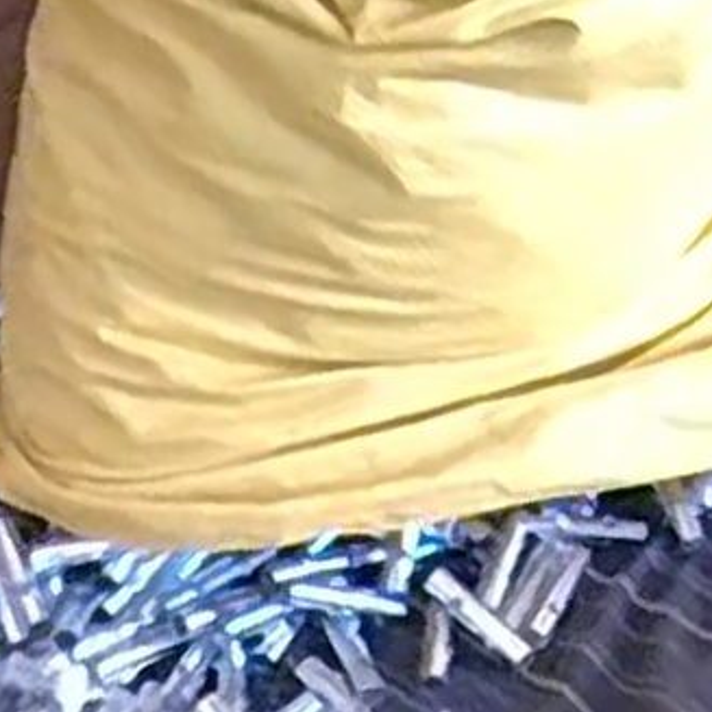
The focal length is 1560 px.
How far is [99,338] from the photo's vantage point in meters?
0.547

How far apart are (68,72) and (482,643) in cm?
24.3

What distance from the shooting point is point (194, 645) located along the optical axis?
1.815 ft

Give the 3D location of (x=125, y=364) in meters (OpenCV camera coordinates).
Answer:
(-0.078, 0.002, 0.544)

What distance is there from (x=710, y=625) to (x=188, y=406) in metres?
0.194

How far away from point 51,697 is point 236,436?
0.101m

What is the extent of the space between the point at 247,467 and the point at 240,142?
0.369 ft

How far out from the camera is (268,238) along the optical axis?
1.694 ft

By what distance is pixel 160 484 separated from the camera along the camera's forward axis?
542 millimetres

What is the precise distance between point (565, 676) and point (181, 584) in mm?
141

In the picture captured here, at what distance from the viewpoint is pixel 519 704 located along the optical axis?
524mm

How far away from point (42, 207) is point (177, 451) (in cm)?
10.3

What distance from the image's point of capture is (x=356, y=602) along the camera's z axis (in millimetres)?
560

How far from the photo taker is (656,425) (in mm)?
549

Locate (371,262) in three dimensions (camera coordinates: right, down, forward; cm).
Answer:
(0.5, -3.1, 51.2)

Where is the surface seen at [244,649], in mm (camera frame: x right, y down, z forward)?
(-38, 100, 555)

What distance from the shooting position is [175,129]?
51.9 centimetres

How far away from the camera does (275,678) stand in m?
0.549
